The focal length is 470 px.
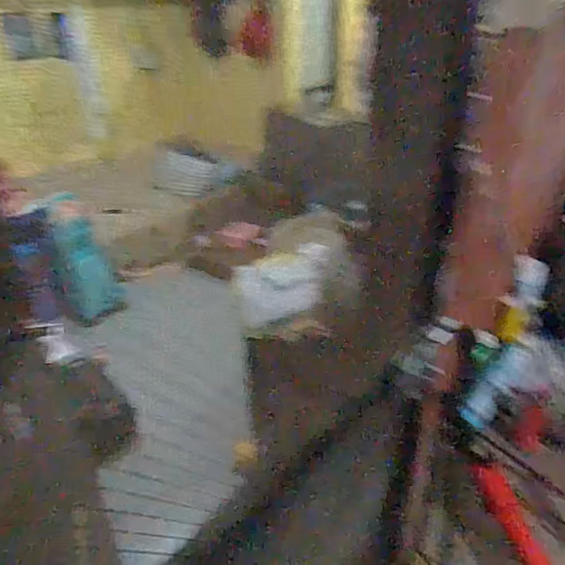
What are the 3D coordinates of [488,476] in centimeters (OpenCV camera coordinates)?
(50.1, 47.2, 114.0)

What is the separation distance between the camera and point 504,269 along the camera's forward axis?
1.285 metres

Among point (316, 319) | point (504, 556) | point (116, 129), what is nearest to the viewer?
point (116, 129)

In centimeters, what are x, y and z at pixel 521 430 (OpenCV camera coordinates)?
(57.1, 35.4, 111.8)

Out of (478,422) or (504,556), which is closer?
(478,422)

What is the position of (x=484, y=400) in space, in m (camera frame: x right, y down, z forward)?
(0.492, 0.287, 1.141)

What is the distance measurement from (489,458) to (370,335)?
408 mm

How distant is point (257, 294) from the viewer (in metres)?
1.097

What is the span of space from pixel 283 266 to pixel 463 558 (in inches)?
38.48

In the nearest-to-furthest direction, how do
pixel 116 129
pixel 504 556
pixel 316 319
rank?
pixel 116 129 → pixel 316 319 → pixel 504 556

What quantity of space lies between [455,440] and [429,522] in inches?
14.39

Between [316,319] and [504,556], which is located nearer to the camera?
[316,319]

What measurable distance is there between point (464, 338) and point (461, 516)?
1.815ft

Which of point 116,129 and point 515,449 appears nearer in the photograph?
point 116,129

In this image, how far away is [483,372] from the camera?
3.853 ft

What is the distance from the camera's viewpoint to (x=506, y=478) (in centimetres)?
110.9

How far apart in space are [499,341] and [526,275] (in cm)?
22.2

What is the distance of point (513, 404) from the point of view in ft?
3.749

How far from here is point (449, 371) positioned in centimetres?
115.6

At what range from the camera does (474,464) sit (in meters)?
1.163

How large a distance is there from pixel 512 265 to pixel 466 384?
36.2 cm

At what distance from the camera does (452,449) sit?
1180 millimetres

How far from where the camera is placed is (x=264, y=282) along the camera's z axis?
43.34 inches
